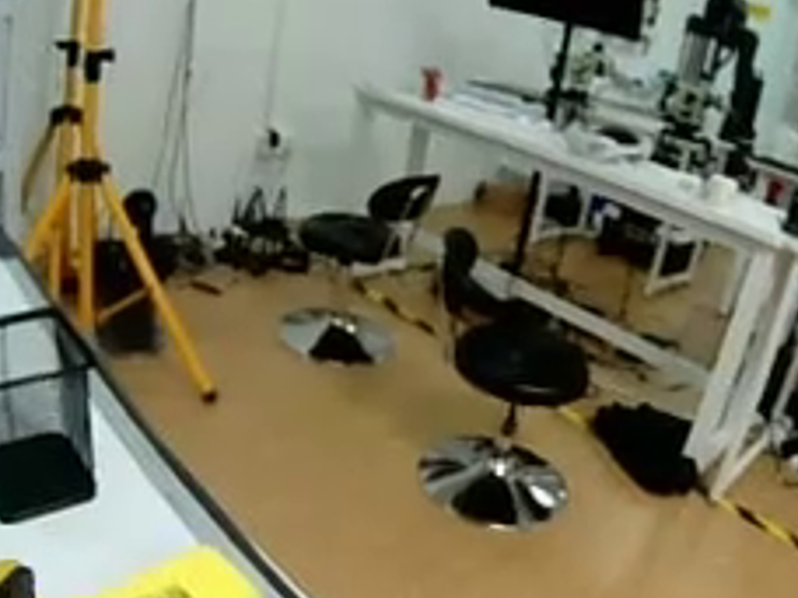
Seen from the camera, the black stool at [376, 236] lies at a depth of 211 cm.
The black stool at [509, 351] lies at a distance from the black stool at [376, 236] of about 61 cm.
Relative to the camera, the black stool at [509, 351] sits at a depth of 170 cm.
